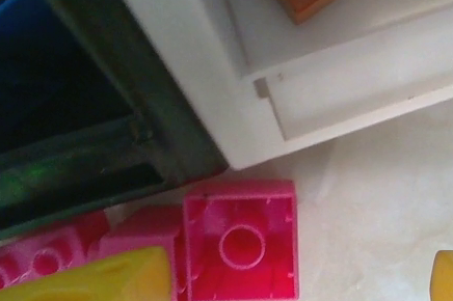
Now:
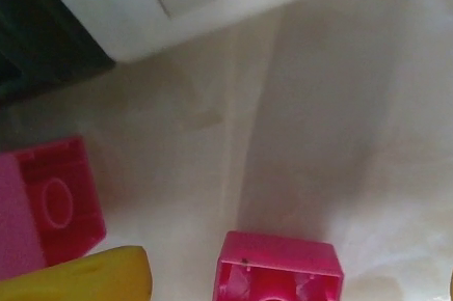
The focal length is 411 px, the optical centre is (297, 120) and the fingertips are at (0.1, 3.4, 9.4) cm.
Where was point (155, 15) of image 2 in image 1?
[274, 138]
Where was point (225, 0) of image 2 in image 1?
[331, 126]
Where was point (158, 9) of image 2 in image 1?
[278, 135]
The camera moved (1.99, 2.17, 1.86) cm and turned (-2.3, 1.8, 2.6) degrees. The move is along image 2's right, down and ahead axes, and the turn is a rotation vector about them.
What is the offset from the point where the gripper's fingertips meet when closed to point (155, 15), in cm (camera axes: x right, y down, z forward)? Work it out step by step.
Match in image 1: (274, 138)
Lens distortion: small
Corrected for the turn = (274, 138) rotated by (2.3, -1.8, -2.6) degrees = (262, 123)
Disparity in y = 123 - 15 = 108 px
Pixels from centre = 123 - 120 = 3 px
Depth = (focal length * move down - pixels from centre * move ahead) / disparity = (411 * 2.17 - 3 * 1.86) / 108 = (891.87 - 5.58) / 108 = 886.29 / 108 = 8.2 cm
Right of the camera = (x - centre x) * depth / focal length = (155 - 297) * 8.2 / 411 = -2.8 cm
Down from the camera = (y - centre y) * depth / focal length = (15 - 120) * 8.2 / 411 = -2.1 cm
From the fingertips = (right, down, depth) - fingertips = (-2.8, -2.1, 8.2) - (0.1, 3.4, 9.4) = (-2.9, -5.5, -1.2) cm
Between the fingers? no
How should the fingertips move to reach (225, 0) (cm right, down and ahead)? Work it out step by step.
Match in image 1: (331, 126)
Lens distortion: small
Corrected for the turn = (331, 126) rotated by (2.3, -1.8, -2.6) degrees = (318, 108)
Disparity in y = 108 - 0 = 108 px
Pixels from centre = 108 - 120 = -12 px
Depth = (focal length * move down - pixels from centre * move ahead) / disparity = (411 * 2.17 - (-12) * 1.86) / 108 = (891.87 - (-22.32)) / 108 = 914.19 / 108 = 8.5 cm
Right of the camera = (x - centre x) * depth / focal length = (225 - 297) * 8.5 / 411 = -1.5 cm
Down from the camera = (y - centre y) * depth / focal length = (0 - 120) * 8.5 / 411 = -2.5 cm
From the fingertips = (right, down, depth) - fingertips = (-1.5, -2.5, 8.5) - (0.1, 3.4, 9.4) = (-1.6, -5.9, -0.9) cm
Between the fingers? no
